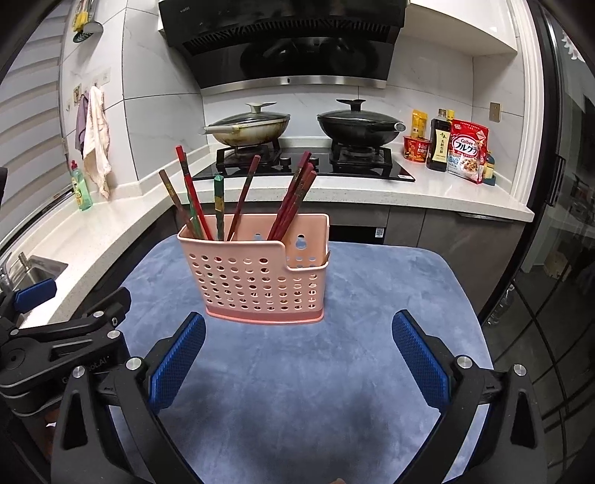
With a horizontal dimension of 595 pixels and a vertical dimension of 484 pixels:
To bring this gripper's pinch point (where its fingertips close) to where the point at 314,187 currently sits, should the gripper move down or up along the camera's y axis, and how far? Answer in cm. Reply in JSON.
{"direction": "up", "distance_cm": 20.3}

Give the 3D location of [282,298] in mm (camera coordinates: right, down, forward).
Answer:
(-22, 63, 296)

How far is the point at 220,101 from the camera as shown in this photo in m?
0.953

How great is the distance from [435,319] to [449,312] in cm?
3.7

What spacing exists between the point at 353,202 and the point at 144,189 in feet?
2.263

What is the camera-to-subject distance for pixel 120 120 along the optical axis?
49.4 centimetres

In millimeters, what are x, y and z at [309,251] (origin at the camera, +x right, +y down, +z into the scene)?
(15, 1, 314)

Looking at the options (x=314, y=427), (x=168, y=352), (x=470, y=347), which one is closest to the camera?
(x=168, y=352)

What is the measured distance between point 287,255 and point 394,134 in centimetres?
63.4

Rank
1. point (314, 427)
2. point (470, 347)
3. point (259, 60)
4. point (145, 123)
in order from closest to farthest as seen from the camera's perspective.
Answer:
point (314, 427)
point (470, 347)
point (145, 123)
point (259, 60)

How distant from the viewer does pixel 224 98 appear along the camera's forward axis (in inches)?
37.05

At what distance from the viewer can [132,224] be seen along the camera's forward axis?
0.481 meters

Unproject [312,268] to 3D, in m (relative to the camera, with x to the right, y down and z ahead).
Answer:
(0.016, 0.022, 0.267)

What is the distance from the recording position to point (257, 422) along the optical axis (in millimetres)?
206

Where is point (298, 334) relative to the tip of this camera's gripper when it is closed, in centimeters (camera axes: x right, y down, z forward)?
(-0.3, 8.2, 18.1)

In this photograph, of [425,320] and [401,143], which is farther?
[401,143]

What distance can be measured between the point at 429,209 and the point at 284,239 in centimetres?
51.2

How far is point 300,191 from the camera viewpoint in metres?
0.266

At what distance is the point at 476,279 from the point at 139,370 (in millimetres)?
1042

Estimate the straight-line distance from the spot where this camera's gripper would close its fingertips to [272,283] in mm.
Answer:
154

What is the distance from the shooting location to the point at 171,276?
407mm

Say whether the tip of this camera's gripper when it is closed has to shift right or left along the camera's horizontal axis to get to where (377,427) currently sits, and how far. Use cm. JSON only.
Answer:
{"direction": "right", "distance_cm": 8.8}

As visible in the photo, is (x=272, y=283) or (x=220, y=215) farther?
(x=272, y=283)

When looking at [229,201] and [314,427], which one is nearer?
[314,427]

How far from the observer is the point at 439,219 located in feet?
2.017

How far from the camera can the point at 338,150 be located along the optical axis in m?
0.772

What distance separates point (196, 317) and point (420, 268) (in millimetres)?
425
